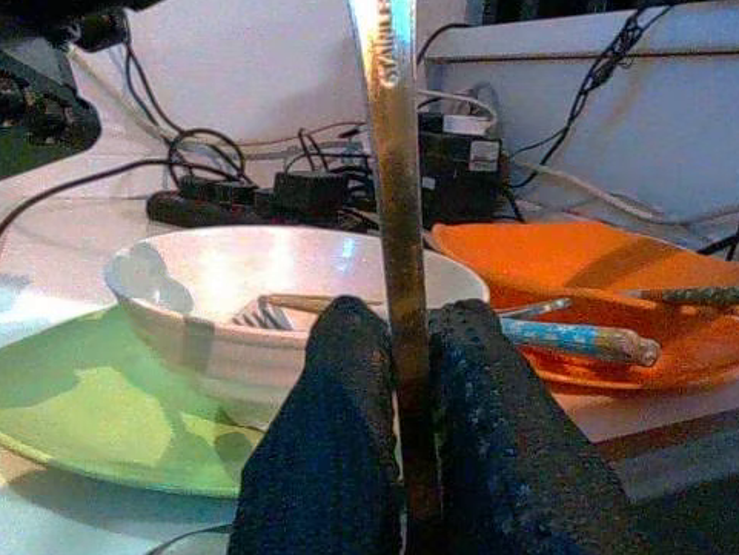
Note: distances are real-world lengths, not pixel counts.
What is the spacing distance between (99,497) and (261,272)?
13.9cm

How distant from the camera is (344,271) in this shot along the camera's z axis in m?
0.31

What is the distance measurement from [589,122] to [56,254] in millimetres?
496

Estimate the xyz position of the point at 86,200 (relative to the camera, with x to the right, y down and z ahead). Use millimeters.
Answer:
(-325, -88, 705)

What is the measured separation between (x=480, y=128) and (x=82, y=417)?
1.756 feet

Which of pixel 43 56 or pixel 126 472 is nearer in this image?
pixel 43 56

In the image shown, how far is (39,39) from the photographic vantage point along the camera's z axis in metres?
0.10

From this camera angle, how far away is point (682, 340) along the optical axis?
12.86 inches

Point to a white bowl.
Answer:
(261, 309)

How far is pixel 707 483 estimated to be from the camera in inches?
10.51

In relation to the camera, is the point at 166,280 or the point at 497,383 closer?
the point at 497,383

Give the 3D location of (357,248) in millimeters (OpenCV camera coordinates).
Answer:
(-7, -15, 317)

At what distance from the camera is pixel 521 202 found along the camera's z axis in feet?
2.22

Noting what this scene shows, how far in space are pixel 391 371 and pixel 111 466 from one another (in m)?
0.15

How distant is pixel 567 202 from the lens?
623 mm

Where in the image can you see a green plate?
(77, 409)

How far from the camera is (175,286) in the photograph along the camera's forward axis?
294 millimetres

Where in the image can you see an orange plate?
(598, 294)

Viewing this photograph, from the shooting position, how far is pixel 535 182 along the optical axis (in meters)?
0.66

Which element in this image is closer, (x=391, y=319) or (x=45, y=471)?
(x=391, y=319)
